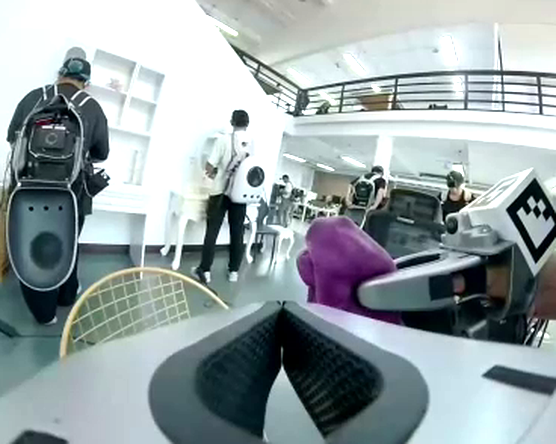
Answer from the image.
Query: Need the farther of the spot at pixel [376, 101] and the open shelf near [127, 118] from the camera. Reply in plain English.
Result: Farther: the spot at pixel [376, 101]
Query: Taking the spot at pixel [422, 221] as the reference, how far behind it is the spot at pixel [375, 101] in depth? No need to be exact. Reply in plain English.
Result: It's 2.7 meters deeper.
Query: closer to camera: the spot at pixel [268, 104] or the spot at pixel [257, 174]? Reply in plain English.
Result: The spot at pixel [257, 174], it seems.
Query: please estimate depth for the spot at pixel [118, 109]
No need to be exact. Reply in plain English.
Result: Close to 1.7 meters.
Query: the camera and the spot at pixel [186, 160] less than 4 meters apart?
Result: Yes.
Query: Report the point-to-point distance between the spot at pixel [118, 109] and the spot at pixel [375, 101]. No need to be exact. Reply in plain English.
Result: 4.2 meters or so.
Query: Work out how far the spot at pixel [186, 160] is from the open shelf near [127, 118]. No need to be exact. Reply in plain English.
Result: Estimated: 0.8 meters.
